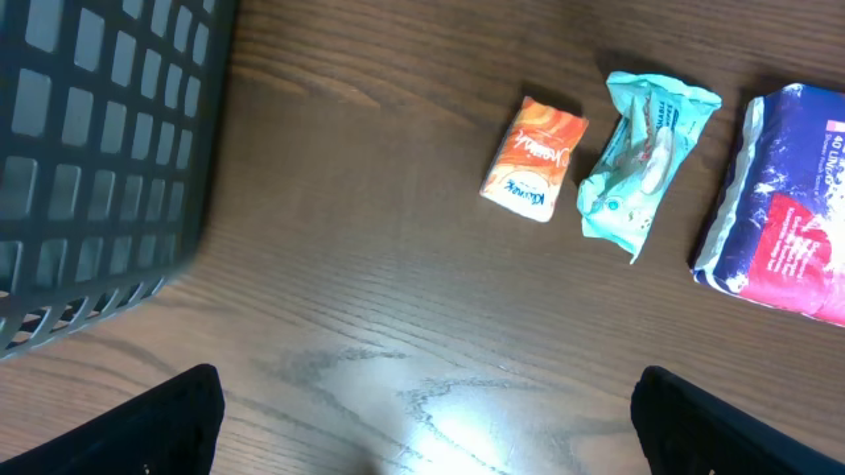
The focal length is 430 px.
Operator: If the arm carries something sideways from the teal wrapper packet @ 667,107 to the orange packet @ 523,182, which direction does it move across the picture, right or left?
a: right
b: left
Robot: b
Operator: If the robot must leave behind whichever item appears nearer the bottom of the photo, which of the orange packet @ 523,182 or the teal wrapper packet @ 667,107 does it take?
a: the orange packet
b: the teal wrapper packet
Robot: b
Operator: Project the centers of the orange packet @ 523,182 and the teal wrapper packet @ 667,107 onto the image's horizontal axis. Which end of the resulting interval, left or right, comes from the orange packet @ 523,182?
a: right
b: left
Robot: b
